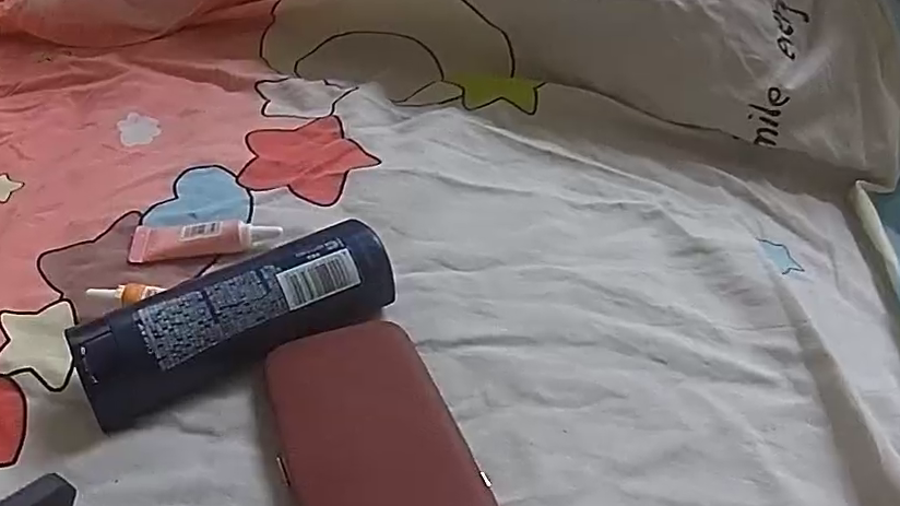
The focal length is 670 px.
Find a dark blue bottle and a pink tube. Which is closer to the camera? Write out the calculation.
Dark blue bottle: pixel (233, 315), depth ≈ 24.8 cm
Pink tube: pixel (194, 244), depth ≈ 30.3 cm
Comparison: 24.8 < 30.3
Answer: dark blue bottle
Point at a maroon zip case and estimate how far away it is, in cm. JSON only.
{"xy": [378, 466], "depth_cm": 22.6}
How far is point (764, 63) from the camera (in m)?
0.37
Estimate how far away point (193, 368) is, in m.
0.24
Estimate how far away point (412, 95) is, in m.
0.42
